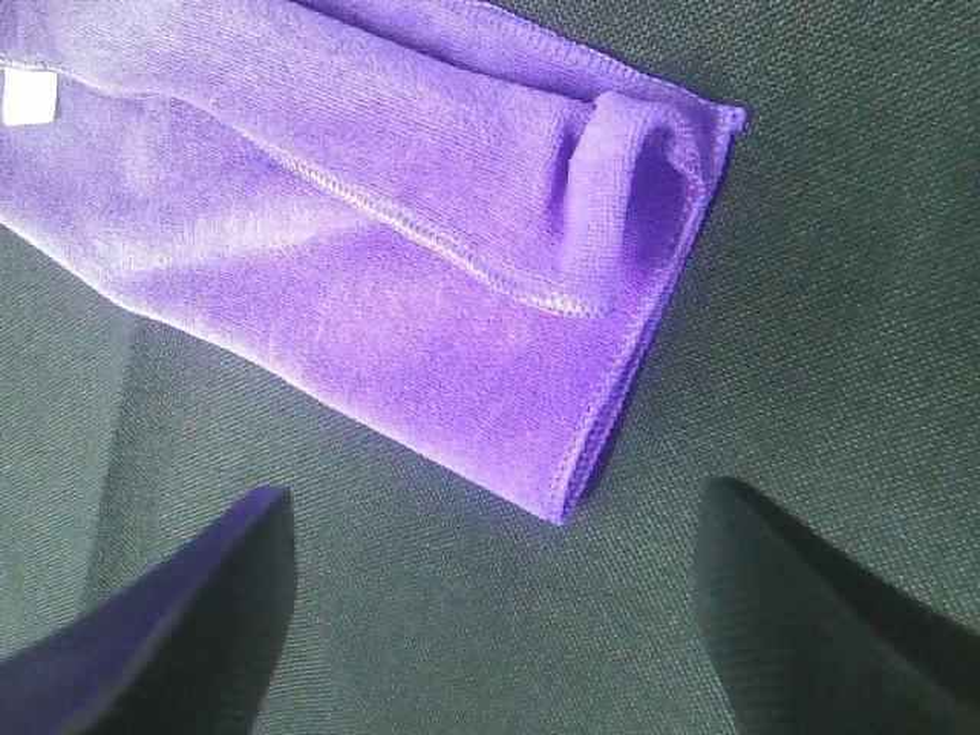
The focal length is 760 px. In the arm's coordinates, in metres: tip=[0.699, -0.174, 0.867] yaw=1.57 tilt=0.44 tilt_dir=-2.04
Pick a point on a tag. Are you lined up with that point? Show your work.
Tag: at (28, 91)
Where the gripper would land: (629, 390)
Offset right in the image ≈ -0.212 m
Offset up in the image ≈ 0.090 m
Image right, in the arm's axes = (cos(yaw), sin(yaw)) = (cos(1.57), sin(1.57)) = (0.001, 1.000)
Image up, in the arm's axes = (-sin(yaw), cos(yaw)) = (-1.000, 0.001)
Move = offset right × image right + offset up × image up = -0.212 × (0.001, 1.000) + 0.090 × (-1.000, 0.001) = (-0.090, -0.212) m
Goal = tip + move = (0.699, -0.174) + (-0.090, -0.212) = (0.609, -0.386) m
Distance to move = √((-0.090)² + (-0.212)²) = 0.230 m
Lined up (within 0.02 m)? 0.230 ≥ 0.02, so no
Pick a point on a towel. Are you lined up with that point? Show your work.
Towel: at (426, 207)
Where the gripper would land: (629, 390)
Offset right in the image ≈ -0.058 m
Offset up in the image ≈ 0.051 m
Image right, in the arm's axes = (cos(yaw), sin(yaw)) = (cos(1.57), sin(1.57)) = (0.001, 1.000)
Image up, in the arm's axes = (-sin(yaw), cos(yaw)) = (-1.000, 0.001)
Move = offset right × image right + offset up × image up = -0.058 × (0.001, 1.000) + 0.051 × (-1.000, 0.001) = (-0.051, -0.058) m
Goal = tip + move = (0.699, -0.174) + (-0.051, -0.058) = (0.648, -0.232) m
Distance to move = √((-0.051)² + (-0.058)²) = 0.077 m
Lined up (within 0.02 m)? 0.077 ≥ 0.02, so no
